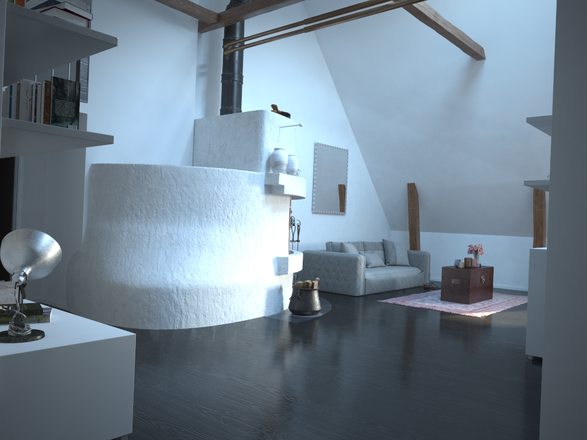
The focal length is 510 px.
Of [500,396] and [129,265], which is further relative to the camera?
[129,265]

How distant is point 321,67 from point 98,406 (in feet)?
24.3

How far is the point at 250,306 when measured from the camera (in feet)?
17.9

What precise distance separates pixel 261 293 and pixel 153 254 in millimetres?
1276

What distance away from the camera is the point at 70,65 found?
5642mm

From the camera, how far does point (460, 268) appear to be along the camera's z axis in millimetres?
7233

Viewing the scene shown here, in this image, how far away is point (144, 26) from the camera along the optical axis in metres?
5.85

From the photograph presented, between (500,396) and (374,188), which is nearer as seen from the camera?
(500,396)

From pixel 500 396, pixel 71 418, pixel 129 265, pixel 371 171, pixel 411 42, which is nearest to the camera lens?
pixel 71 418

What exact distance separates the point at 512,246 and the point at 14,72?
331 inches

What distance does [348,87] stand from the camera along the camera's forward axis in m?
8.86

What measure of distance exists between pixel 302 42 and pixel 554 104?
6513 millimetres

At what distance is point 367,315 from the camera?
594cm

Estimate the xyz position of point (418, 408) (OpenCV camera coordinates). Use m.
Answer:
(0.73, 1.11, 2.98)

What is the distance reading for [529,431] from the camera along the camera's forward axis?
8.88 feet

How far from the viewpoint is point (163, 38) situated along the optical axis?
19.9ft

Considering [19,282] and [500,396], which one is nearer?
[19,282]

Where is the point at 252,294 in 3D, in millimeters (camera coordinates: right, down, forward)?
(-440, 803, 5459)

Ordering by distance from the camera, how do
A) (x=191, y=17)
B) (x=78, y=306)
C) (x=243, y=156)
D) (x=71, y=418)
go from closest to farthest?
1. (x=71, y=418)
2. (x=78, y=306)
3. (x=243, y=156)
4. (x=191, y=17)

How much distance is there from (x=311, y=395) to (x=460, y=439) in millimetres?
922

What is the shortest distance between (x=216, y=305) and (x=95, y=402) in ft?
9.19

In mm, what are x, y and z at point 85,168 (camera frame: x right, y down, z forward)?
(-2201, -548, 5369)

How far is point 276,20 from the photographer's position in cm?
780
